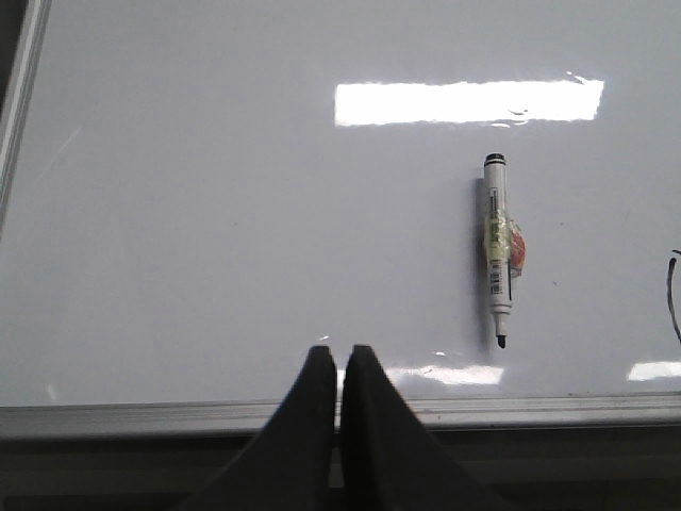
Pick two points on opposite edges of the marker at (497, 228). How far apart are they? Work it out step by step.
Actual size ≈ 13.4 cm
Opposite edges: (497, 153), (497, 344)
Apparent size = 344 - 153 = 191 px
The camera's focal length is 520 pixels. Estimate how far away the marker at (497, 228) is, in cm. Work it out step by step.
Depth = focal length · actual size / apparent size = 520 · 13.4 / 191 = 36.5 cm
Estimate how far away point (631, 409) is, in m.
0.346
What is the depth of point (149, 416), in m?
0.322
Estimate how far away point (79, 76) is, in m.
0.404
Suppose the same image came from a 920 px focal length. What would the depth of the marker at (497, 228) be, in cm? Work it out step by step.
Depth = focal length · actual size / apparent size = 920 · 13.4 / 191 = 64.5 cm
